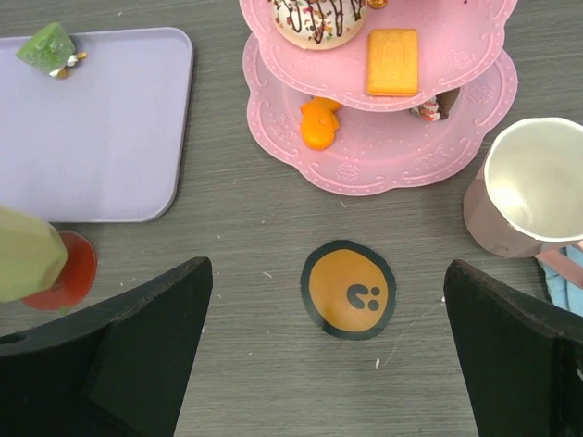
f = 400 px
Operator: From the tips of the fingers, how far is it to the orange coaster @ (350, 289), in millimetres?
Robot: ~212 millimetres
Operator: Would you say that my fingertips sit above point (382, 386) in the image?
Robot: yes
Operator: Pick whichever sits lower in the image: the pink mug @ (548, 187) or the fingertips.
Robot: the fingertips
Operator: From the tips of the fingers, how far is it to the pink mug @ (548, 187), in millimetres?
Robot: ~244 millimetres
